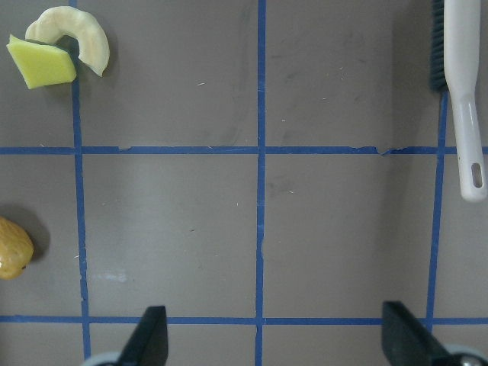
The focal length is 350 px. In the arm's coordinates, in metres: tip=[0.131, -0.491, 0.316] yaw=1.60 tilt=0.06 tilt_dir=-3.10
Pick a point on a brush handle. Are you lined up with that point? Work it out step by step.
Brush handle: pixel (461, 13)
Going straight down, the gripper lands at: (257, 216)
Offset right in the picture: about 0.230 m
Offset up in the picture: about 0.232 m
Picture right, in the arm's axes = (cos(yaw), sin(yaw)) = (cos(1.60), sin(1.60)) = (-0.029, 1.000)
Picture up, in the arm's axes = (-sin(yaw), cos(yaw)) = (-1.000, -0.029)
Move = offset right * picture right + offset up * picture up = 0.230 * (-0.029, 1.000) + 0.232 * (-1.000, -0.029) = (-0.239, 0.223) m
Target = tip + move = (0.131, -0.491) + (-0.239, 0.223) = (-0.108, -0.268) m
Distance to move = sqrt((-0.239)^2 + 0.223^2) = 0.327 m
Lined up (within 0.02 m)? 0.327 >= 0.02, so no
